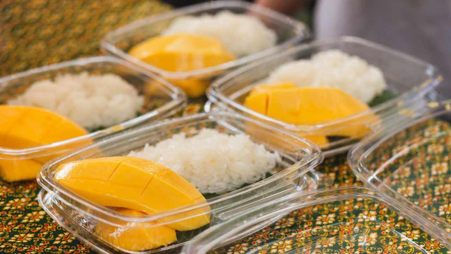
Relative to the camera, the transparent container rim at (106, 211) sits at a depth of 393 millimetres.
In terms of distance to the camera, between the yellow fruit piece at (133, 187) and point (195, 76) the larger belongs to point (195, 76).
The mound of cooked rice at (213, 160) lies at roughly 444 millimetres from the camera.
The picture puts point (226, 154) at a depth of 449 millimetres.
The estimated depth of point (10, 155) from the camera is 460 millimetres.
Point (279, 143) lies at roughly 479 millimetres from the camera.
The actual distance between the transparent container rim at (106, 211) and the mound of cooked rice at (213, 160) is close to 84 millimetres.
